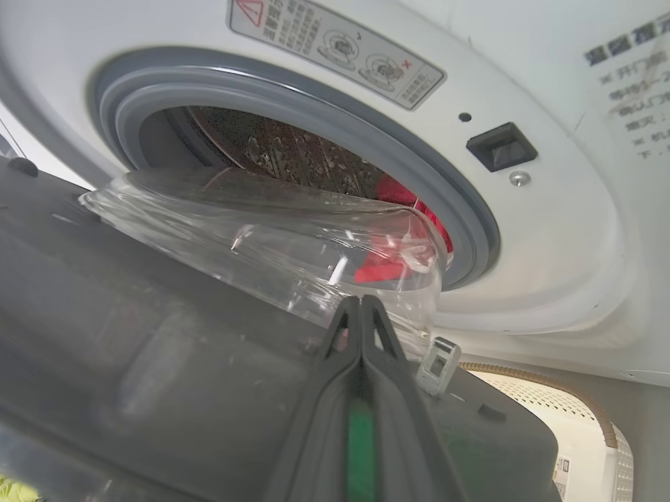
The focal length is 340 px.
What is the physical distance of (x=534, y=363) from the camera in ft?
1.346

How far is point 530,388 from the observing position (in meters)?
0.403

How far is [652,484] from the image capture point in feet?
1.089

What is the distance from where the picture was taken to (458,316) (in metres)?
0.350
